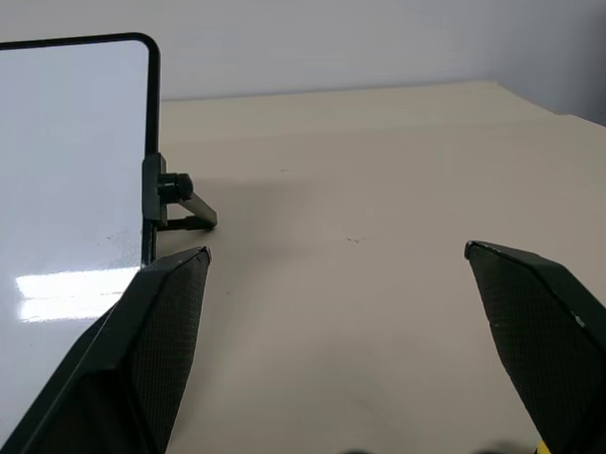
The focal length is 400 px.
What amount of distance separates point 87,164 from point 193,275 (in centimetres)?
12.6

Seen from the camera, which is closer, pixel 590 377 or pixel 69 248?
pixel 590 377

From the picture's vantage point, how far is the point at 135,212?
17.6 centimetres

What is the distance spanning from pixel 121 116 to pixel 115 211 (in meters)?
0.05

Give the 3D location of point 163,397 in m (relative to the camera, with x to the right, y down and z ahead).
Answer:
(-0.025, 0.031, 0.070)

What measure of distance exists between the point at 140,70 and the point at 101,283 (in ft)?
0.36

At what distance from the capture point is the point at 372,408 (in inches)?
6.25

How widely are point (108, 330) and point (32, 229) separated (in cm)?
14.2

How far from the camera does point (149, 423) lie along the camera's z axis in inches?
2.56

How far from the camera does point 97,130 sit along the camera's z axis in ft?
0.62

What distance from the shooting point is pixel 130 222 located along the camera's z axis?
175 millimetres

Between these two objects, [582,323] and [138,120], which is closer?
[582,323]

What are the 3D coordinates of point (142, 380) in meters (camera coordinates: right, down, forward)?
(-0.026, 0.025, 0.063)

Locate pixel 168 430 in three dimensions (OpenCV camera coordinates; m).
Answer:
(-0.025, 0.038, 0.072)

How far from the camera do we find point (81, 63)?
0.20 meters

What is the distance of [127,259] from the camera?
0.17 m

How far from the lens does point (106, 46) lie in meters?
0.20

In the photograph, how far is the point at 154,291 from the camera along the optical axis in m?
0.07

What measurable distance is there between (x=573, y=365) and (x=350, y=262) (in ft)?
0.57

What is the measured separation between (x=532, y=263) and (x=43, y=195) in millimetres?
194

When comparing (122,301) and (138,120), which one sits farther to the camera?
(138,120)
